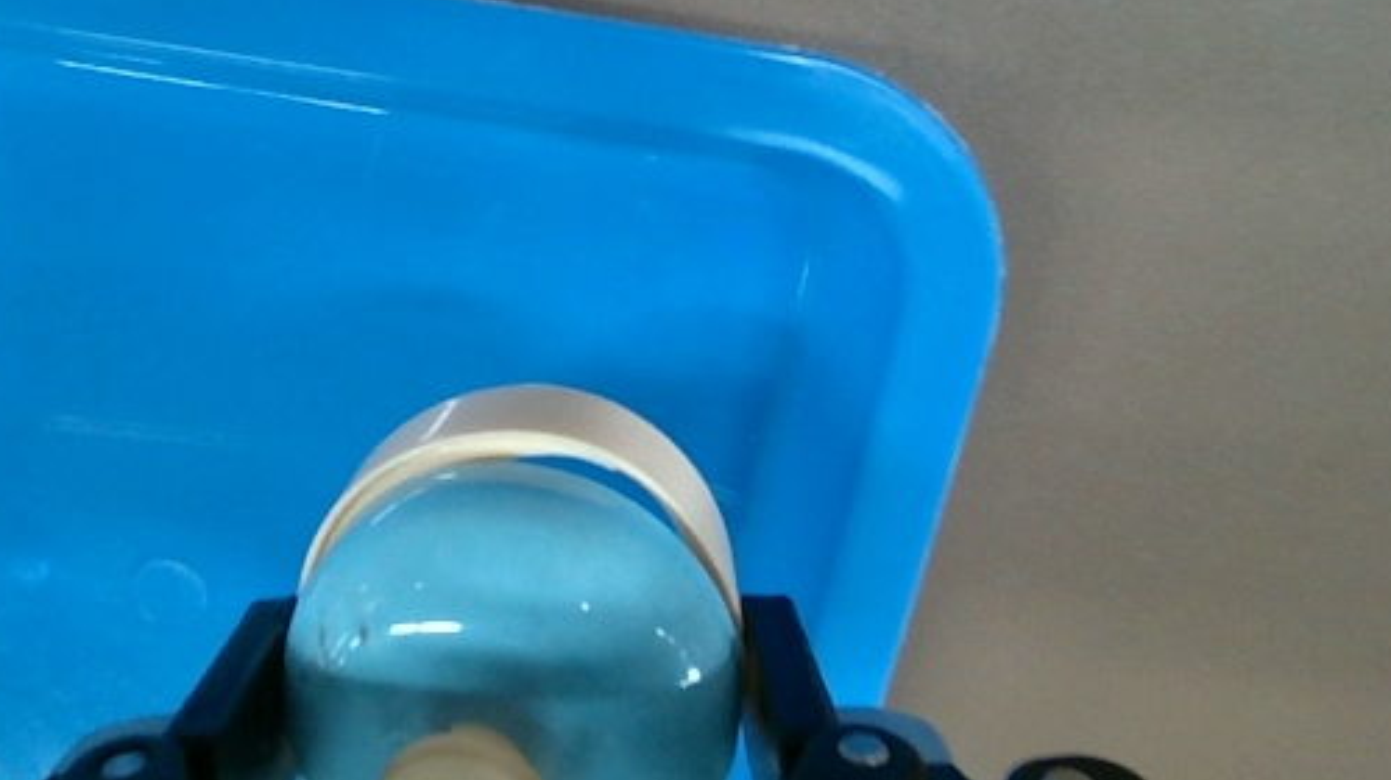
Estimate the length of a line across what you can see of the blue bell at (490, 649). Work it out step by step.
Real size ≈ 5.6 cm
Edges: (285, 649), (742, 649)
Size in pixels = 742 − 285 = 457 px
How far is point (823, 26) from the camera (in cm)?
18.0
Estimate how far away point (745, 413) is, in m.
0.199
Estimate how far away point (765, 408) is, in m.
0.198
